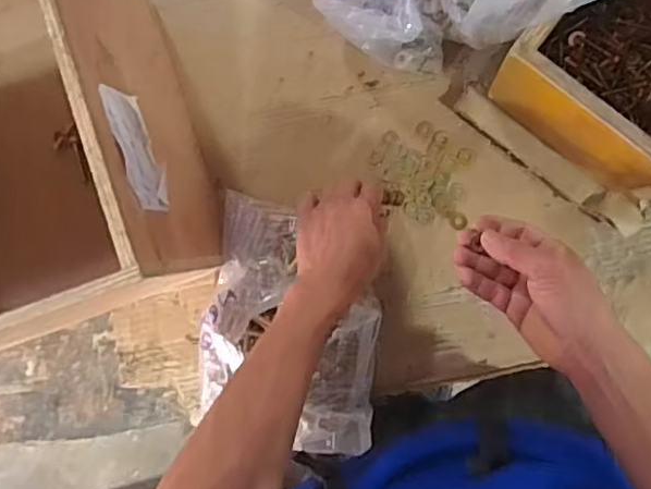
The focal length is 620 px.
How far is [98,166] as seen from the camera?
0.47 metres

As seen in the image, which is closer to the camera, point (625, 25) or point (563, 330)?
point (563, 330)

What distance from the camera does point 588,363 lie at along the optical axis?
1.473 ft

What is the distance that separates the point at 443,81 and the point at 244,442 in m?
0.41

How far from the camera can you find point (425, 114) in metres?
0.66

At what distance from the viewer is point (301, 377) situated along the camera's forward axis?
515 mm

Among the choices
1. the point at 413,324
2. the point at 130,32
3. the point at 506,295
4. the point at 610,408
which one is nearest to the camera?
the point at 610,408

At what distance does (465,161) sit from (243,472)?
37.5 centimetres

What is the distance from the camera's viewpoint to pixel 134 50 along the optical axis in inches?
23.19

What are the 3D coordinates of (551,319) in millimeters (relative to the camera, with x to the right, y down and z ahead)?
(173, 56, 460)

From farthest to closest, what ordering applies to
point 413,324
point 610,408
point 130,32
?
point 413,324, point 130,32, point 610,408

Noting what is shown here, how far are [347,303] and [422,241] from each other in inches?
5.96

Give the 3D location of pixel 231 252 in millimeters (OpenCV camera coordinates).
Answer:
(-89, 4, 644)

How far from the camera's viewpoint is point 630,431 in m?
0.43

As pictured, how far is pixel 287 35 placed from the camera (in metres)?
0.68

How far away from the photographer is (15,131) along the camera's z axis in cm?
75.2

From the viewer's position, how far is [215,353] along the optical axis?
0.63m

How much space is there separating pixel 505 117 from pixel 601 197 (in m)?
0.14

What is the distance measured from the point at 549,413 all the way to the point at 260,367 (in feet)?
1.04

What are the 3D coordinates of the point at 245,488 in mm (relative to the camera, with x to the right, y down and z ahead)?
(-50, 162, 457)

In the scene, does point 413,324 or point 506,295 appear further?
point 413,324

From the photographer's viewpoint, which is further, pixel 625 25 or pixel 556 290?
pixel 625 25
